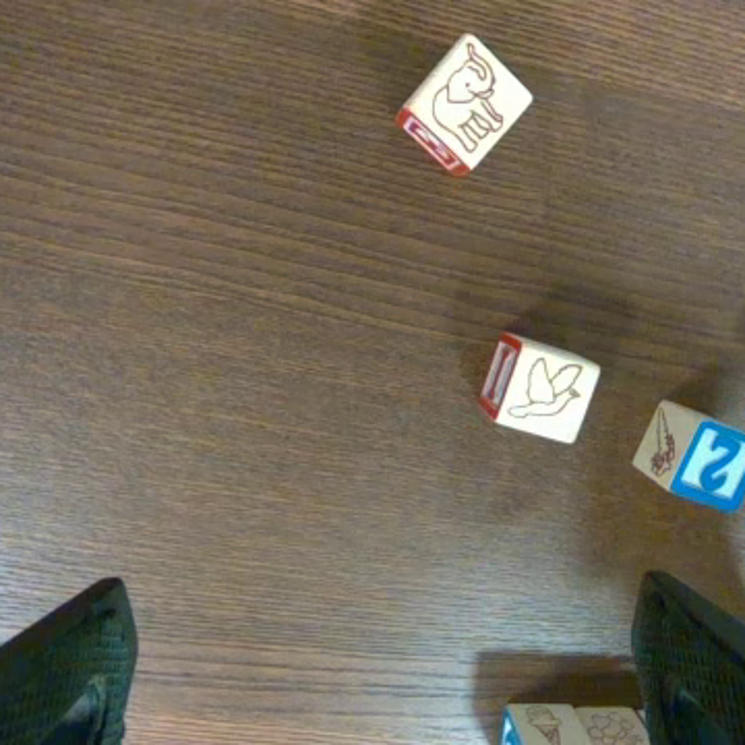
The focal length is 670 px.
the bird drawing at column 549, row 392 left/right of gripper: right
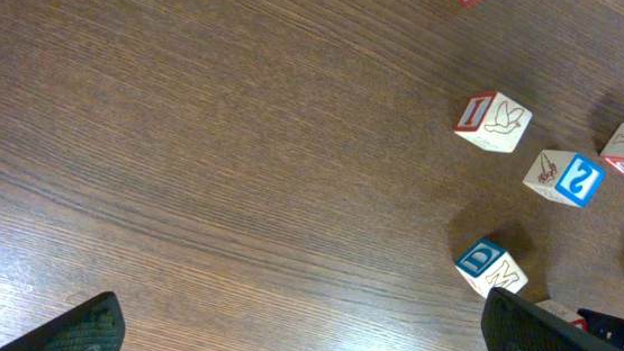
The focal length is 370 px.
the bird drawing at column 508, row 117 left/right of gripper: right
